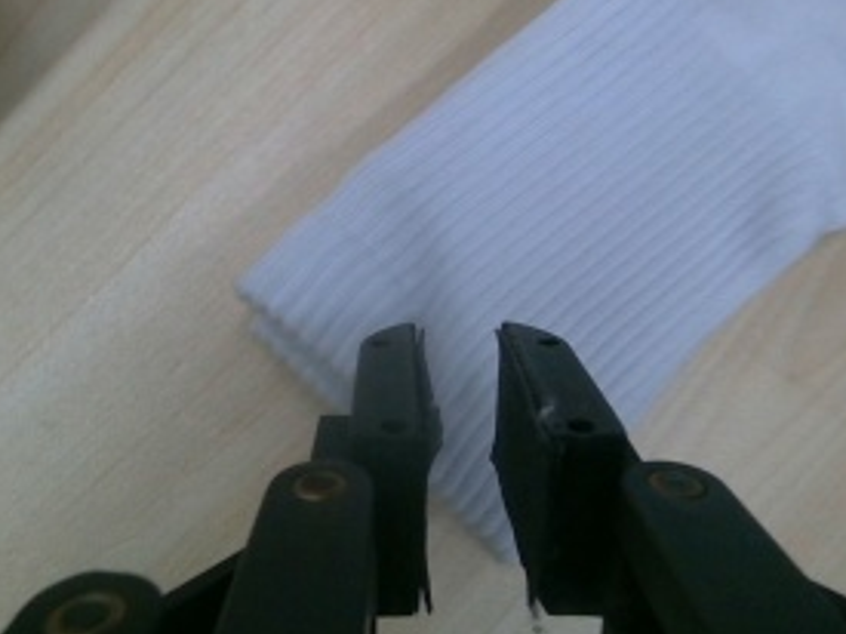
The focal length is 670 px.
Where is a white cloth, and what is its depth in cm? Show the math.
Position in the image: (718, 109)
Edges: (518, 38), (742, 300)
Size in pixels = sqrt((742 - 518)^2 + (300 - 38)^2) = 345 px
Actual size ≈ 7.7 cm
Depth = focal length * actual size / size in pixels = 670 * 7.7 / 345 = 15.0 cm
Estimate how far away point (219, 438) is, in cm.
12.9
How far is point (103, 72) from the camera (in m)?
0.124
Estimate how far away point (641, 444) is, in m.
0.146
